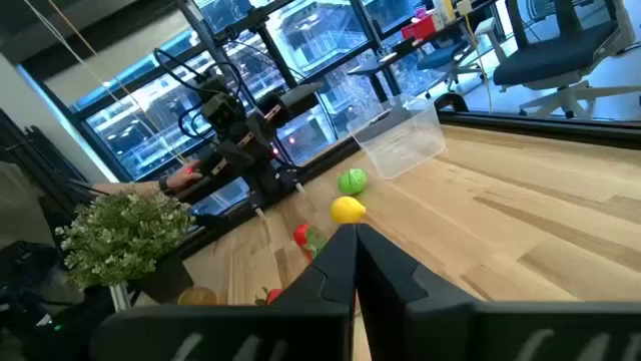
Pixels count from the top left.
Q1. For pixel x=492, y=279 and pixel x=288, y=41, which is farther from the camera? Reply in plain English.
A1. I'd go with pixel x=288, y=41.

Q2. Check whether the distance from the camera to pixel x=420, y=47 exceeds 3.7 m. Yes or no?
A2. No

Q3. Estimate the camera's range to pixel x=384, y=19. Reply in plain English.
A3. I'd say 2.81 m.

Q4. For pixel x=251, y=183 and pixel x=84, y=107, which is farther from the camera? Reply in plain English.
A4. Pixel x=84, y=107 is deeper.

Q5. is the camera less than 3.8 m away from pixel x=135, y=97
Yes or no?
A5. Yes

